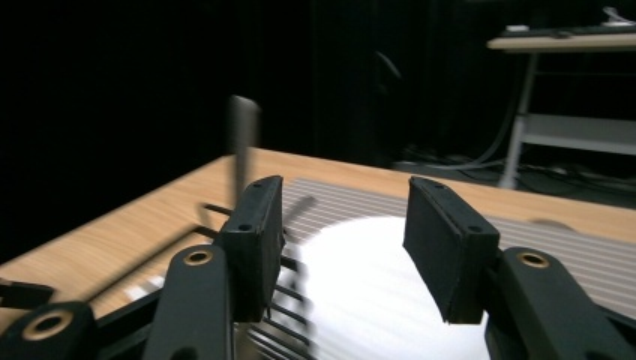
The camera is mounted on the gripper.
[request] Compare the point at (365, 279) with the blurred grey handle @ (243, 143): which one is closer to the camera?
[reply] blurred grey handle @ (243, 143)
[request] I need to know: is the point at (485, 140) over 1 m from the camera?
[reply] Yes
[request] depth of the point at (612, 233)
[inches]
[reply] 13.8
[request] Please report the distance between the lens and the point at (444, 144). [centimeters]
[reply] 202.1
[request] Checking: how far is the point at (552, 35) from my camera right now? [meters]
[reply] 1.184
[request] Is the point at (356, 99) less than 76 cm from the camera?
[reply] No
